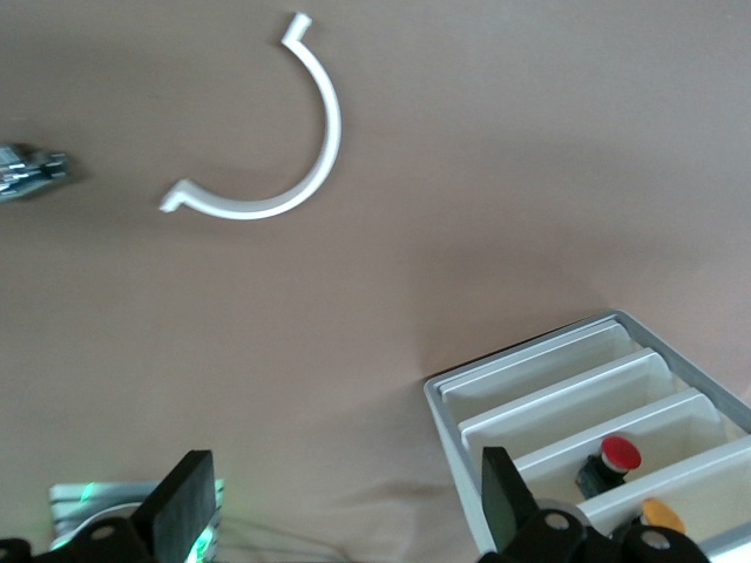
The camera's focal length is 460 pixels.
Prompt: 10 cm forward along the gripper axis — would that still leave it short of the red button?
Response: yep

Prompt: Is the red button sitting left or right of the fingertips?
Response: right

